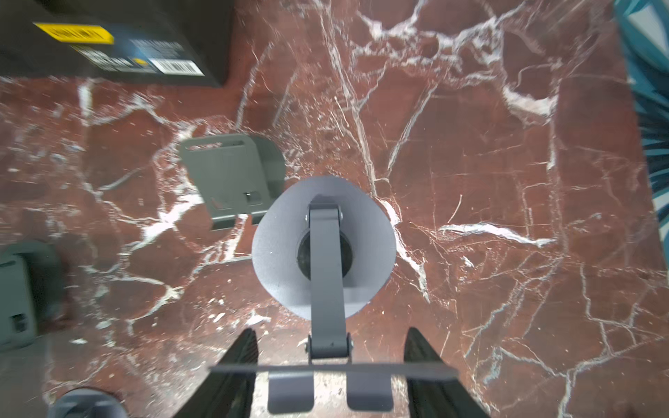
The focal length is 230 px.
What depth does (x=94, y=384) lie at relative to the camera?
237 mm

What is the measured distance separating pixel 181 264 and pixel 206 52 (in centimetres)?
20.1

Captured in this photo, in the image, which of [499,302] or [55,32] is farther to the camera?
[499,302]

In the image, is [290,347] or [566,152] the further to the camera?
[566,152]

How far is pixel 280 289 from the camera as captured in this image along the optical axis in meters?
0.146

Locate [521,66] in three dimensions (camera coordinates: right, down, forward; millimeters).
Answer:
(234, -157, 284)

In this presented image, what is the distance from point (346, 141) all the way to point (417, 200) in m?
0.102

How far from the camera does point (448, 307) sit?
0.253m

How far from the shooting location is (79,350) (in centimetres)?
24.0

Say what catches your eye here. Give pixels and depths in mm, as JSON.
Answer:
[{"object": "grey metal phone stand", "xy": [278, 260], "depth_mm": 144}]

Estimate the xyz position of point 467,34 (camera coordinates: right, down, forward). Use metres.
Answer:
(0.170, -0.195, 0.287)

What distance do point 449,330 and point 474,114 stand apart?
229 mm

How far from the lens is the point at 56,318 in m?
0.243

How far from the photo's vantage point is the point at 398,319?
0.822 feet

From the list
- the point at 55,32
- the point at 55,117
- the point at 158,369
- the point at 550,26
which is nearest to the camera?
the point at 55,32

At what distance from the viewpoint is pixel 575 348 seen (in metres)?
0.251

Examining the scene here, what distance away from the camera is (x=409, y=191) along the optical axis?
0.265 m

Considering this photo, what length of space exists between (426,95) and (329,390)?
1.055 ft
